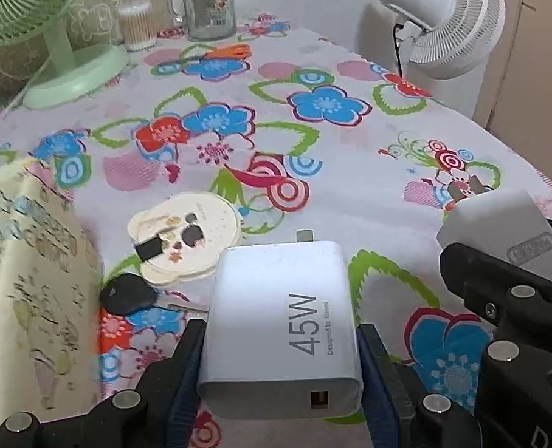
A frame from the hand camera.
the white fan at x=451, y=16 z distance from camera: 624 mm
the flowered tablecloth at x=335, y=149 z-depth: 312 mm
the black car key at x=129, y=292 distance from lens: 221 mm
measured depth of the spot at x=72, y=320: 164 mm
distance the black car key at x=129, y=292 to the spot at x=490, y=96: 1353 mm
